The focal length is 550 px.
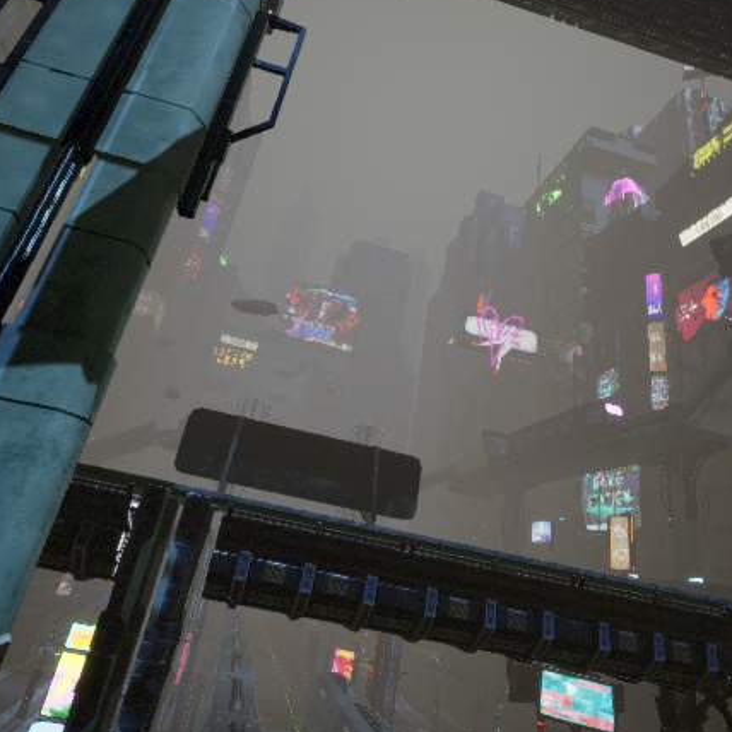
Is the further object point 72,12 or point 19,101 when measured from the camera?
point 72,12

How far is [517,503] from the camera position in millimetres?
62718

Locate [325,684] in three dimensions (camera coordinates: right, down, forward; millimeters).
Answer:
(-2705, 21167, 39825)

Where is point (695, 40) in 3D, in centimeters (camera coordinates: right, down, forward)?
(1044, -1036, 1619)

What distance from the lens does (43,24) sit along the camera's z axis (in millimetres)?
6285

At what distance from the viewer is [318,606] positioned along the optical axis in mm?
12032

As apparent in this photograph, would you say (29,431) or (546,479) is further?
(546,479)

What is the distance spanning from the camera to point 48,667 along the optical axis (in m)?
47.3

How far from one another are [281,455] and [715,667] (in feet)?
40.2

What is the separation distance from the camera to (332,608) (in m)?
12.1

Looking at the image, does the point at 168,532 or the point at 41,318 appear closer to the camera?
the point at 41,318

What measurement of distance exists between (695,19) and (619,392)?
47212mm

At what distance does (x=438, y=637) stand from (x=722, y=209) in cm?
5168

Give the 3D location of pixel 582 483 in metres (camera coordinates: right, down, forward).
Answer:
(24.16, 12.62, 63.00)

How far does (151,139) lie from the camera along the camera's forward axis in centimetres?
581

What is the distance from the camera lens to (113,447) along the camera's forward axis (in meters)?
63.1

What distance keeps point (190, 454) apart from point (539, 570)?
1066 centimetres

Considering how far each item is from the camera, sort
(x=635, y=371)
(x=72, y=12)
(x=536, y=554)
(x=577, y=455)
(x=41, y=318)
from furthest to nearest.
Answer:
(x=536, y=554)
(x=635, y=371)
(x=577, y=455)
(x=72, y=12)
(x=41, y=318)

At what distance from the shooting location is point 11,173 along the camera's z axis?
213 inches

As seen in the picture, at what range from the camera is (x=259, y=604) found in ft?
40.0

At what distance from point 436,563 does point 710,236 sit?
172 feet

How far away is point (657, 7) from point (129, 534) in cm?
2028

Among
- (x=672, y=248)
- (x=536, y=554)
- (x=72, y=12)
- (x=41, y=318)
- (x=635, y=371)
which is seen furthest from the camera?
(x=536, y=554)
